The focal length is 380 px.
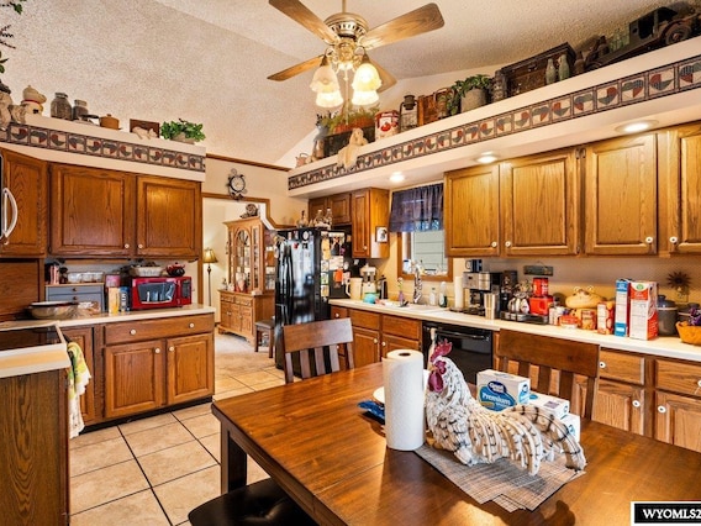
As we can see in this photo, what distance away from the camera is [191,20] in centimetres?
351

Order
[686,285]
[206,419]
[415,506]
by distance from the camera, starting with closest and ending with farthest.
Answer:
[415,506] < [686,285] < [206,419]

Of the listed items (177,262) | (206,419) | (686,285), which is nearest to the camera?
(686,285)

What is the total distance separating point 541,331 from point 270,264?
4380 mm

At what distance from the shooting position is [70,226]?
316 centimetres

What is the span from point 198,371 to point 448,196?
287 cm

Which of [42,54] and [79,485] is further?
[42,54]

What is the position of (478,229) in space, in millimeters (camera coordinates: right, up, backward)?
(1121, 298, -3380)

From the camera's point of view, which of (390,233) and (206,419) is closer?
(206,419)

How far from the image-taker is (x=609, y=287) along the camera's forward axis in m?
2.92

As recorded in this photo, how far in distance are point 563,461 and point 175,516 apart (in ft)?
6.59

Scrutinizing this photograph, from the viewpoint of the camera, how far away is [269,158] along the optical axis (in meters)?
5.66

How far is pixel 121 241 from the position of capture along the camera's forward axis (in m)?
3.41

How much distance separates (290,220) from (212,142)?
1.44 m

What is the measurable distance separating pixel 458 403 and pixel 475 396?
2.08ft

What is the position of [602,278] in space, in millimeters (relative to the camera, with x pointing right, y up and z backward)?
(1923, -118, -2951)

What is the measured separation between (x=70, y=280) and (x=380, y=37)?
10.8ft

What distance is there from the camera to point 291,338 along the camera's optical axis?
182 centimetres

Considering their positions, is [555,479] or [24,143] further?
[24,143]

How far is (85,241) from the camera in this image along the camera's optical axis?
10.6 ft

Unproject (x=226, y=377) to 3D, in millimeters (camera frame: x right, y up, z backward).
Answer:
(-1464, -1347, -4476)

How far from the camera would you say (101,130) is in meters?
3.30

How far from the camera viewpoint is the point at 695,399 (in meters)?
2.08
